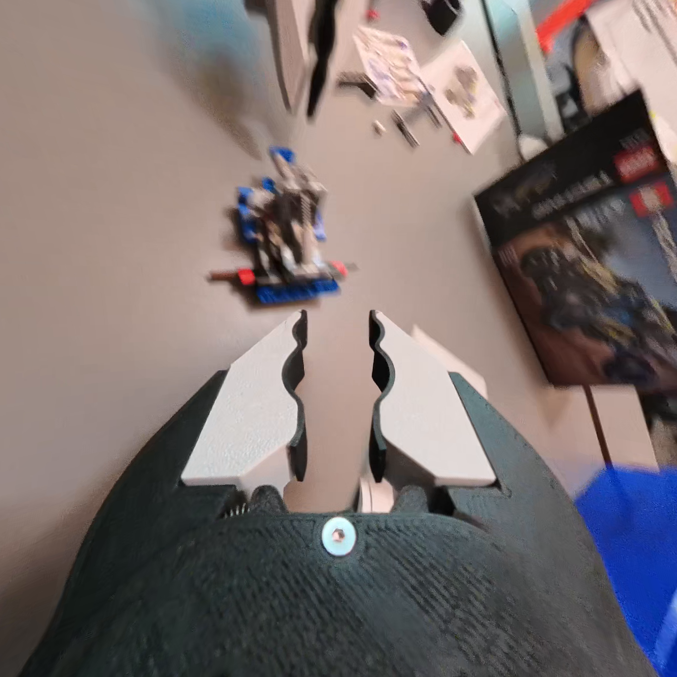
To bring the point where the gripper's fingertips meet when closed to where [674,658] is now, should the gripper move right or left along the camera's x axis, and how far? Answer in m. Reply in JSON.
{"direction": "right", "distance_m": 0.371}

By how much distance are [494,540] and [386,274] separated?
0.22 m

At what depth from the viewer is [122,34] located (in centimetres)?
17.5

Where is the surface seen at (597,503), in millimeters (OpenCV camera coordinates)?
(286, 183, 314)

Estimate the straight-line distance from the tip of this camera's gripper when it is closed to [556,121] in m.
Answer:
0.63

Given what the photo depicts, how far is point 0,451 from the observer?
0.407ft

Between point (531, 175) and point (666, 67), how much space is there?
178 mm

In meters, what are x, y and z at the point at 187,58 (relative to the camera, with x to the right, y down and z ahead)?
(-0.103, -0.190, 0.193)

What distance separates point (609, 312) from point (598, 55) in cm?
28.5

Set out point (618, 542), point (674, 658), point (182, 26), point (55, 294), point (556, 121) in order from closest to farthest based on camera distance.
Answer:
point (55, 294) → point (182, 26) → point (618, 542) → point (674, 658) → point (556, 121)

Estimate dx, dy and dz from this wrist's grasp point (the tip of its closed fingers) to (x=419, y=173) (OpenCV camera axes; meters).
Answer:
(0.084, -0.156, 0.141)

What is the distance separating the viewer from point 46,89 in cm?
15.2

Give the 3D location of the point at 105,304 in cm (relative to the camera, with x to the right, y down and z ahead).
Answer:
(-12.4, -1.8, 15.0)

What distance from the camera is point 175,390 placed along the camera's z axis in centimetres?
16.0

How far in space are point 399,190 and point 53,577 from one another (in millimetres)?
345

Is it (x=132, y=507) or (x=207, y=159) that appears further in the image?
(x=207, y=159)

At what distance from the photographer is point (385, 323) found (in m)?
0.12

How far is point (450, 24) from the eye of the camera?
34.5 centimetres

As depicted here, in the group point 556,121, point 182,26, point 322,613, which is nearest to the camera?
point 322,613

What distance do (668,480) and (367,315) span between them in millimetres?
396

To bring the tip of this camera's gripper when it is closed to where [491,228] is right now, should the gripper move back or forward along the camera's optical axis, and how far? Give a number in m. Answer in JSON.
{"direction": "forward", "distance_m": 0.170}

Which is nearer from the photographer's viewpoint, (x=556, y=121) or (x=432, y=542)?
(x=432, y=542)

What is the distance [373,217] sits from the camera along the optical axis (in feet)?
0.83

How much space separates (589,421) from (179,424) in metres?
0.50

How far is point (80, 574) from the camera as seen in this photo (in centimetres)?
4.8

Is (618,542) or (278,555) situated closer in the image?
(278,555)

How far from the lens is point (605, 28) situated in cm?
30.4
